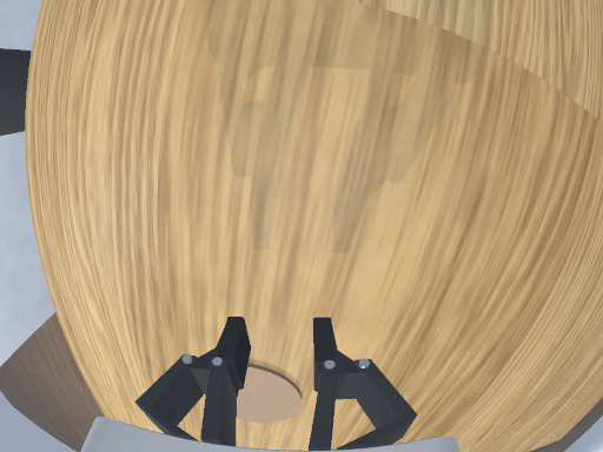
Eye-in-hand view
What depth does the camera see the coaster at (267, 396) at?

212 millimetres

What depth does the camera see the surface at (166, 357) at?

210 millimetres

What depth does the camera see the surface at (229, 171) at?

150 millimetres

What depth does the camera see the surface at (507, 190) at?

143 millimetres

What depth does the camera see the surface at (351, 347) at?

191 millimetres

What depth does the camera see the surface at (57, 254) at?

181 millimetres

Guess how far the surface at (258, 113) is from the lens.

139 millimetres

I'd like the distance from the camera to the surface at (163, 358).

211 millimetres

